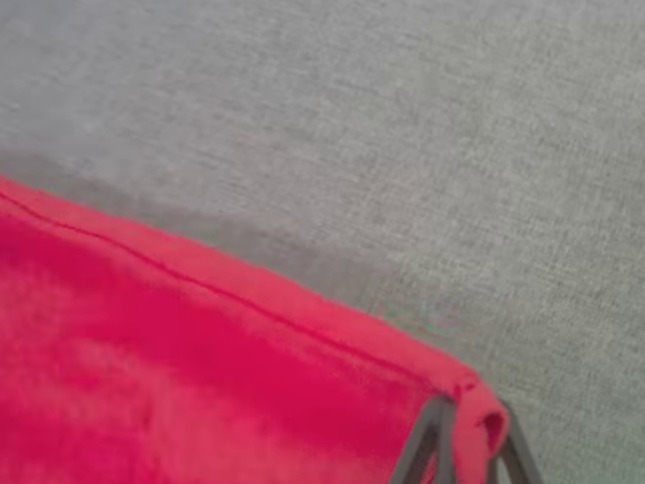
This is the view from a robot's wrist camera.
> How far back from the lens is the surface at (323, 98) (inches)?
Approximately 8 inches.
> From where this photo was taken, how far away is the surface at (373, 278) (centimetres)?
About 17 centimetres from the camera.
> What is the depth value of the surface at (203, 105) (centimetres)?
The camera is 21 centimetres from the surface at (203, 105).
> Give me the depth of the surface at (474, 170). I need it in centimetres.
Depth: 18 centimetres.
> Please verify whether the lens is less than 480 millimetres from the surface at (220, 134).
yes
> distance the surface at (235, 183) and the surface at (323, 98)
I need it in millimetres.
Close to 39 millimetres.
